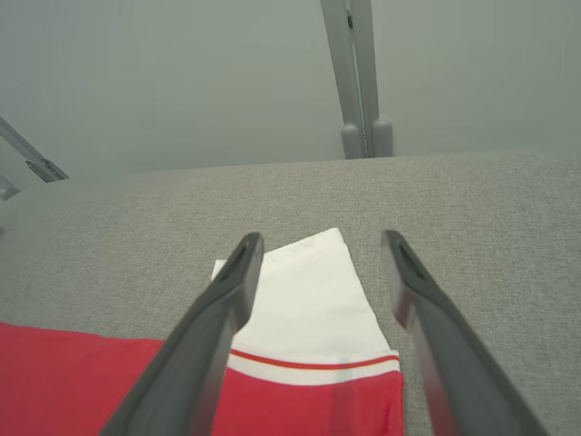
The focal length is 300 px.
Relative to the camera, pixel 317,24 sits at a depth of 49.0 centimetres.
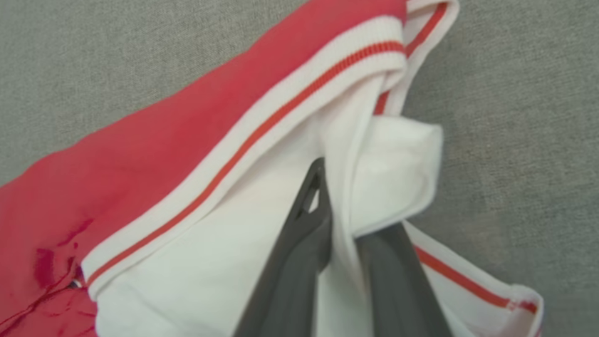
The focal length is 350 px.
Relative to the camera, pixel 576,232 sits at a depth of 11.8 centimetres.
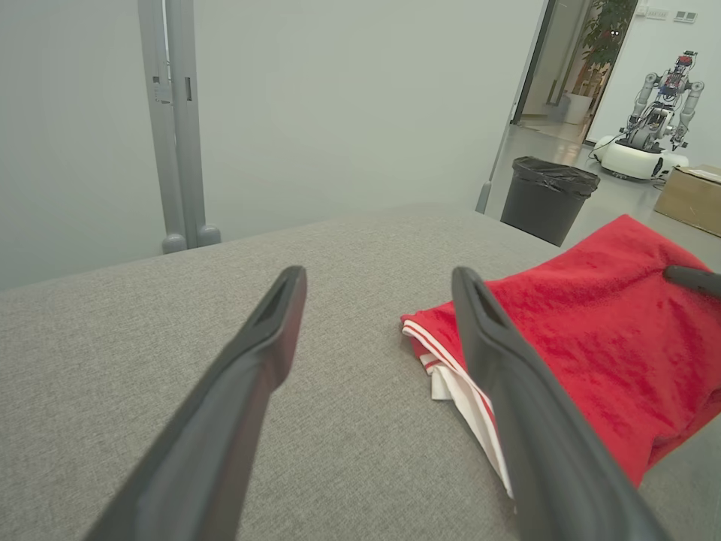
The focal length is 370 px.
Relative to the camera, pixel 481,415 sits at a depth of 25.0 centimetres.
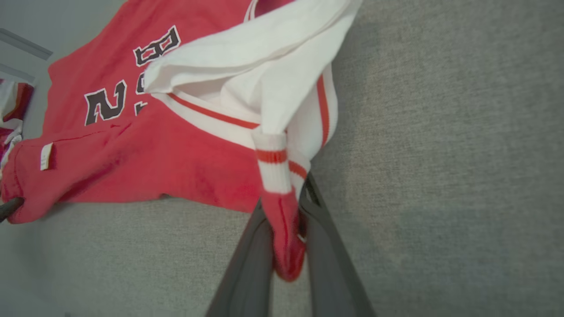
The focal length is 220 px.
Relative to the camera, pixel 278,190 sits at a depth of 7.1 centimetres.
